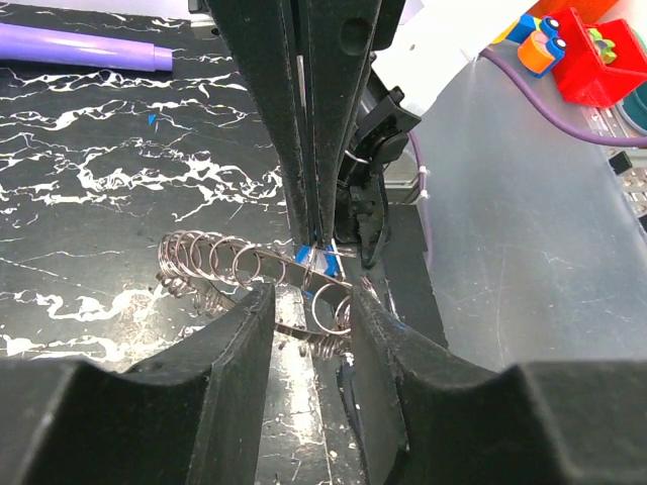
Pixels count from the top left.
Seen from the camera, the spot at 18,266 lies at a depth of 36.0 centimeters.
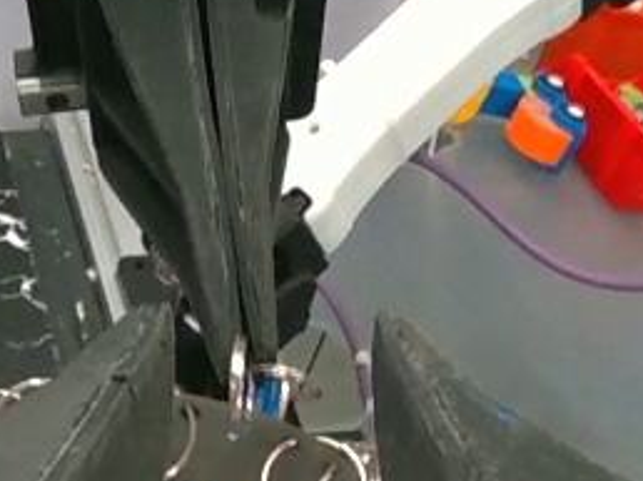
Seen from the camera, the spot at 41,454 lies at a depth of 8.6 centimeters.
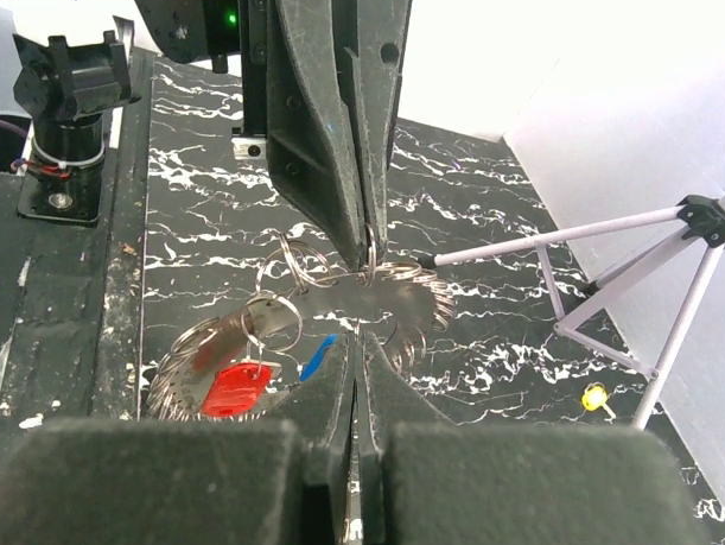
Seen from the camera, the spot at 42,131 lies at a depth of 45.9 centimeters.
